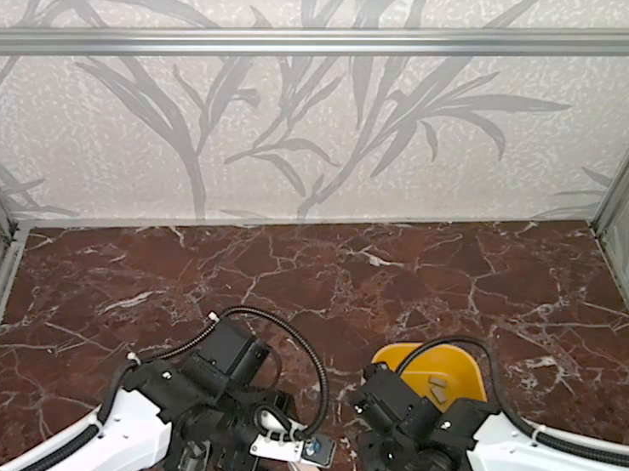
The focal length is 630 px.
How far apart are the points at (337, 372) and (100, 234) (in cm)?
54.7
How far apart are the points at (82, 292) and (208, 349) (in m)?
0.555
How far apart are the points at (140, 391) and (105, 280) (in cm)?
61.5
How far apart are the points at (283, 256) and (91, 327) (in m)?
0.371
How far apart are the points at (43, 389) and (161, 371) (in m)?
0.489
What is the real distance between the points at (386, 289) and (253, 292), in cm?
24.4
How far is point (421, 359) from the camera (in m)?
0.798
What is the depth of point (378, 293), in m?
1.133
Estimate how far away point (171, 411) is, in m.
0.563
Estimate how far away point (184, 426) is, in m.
0.581
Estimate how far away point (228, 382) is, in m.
0.636
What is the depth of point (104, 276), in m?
1.156
